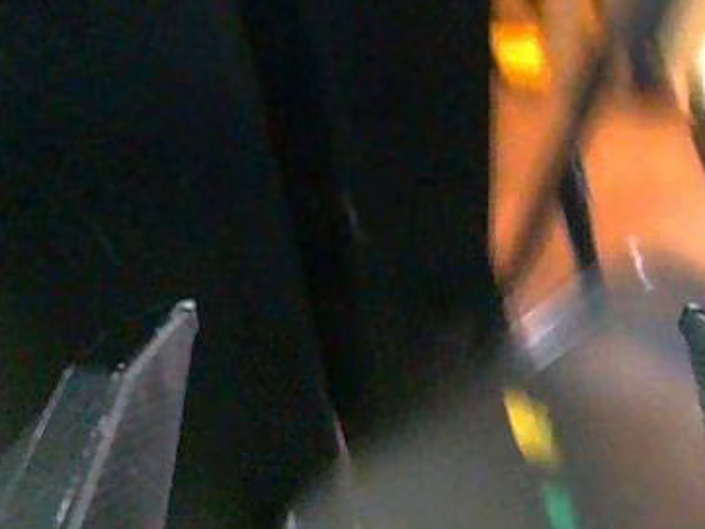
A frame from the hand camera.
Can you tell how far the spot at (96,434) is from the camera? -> approx. 78 mm
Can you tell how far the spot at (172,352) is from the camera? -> approx. 100 mm
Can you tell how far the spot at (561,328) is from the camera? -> approx. 529 mm
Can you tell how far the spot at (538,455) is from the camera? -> approx. 474 mm
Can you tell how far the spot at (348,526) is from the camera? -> approx. 467 mm
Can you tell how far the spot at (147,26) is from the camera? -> approx. 341 mm
